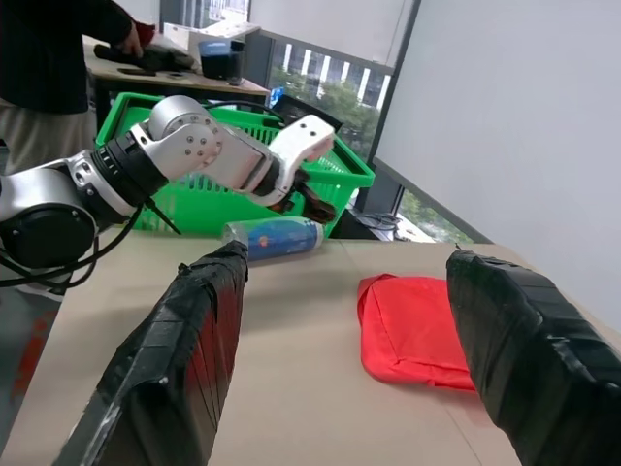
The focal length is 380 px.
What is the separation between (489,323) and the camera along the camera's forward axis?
76mm

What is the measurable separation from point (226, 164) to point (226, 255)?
11.43 inches

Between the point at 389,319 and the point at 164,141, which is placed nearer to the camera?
the point at 164,141

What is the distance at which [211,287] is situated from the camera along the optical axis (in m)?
0.072

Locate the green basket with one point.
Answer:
(342,172)

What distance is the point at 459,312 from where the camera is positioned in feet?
0.304

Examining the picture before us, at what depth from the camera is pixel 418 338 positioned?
42.3 centimetres

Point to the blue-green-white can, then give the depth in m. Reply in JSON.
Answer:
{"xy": [273, 238], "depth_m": 0.542}

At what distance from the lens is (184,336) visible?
6.1 centimetres

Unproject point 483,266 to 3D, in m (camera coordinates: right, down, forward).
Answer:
(0.039, 0.007, 0.083)

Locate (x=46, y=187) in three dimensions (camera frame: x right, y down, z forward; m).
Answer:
(-0.203, -0.035, 0.295)

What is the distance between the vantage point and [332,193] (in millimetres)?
608

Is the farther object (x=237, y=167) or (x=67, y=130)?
(x=67, y=130)

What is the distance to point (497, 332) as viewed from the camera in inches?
2.85

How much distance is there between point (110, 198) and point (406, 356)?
32.3 cm

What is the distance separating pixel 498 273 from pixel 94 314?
1.383ft

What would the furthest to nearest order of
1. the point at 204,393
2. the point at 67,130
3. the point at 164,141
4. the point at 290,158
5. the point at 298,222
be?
1. the point at 67,130
2. the point at 298,222
3. the point at 290,158
4. the point at 164,141
5. the point at 204,393

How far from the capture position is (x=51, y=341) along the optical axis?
1.184ft
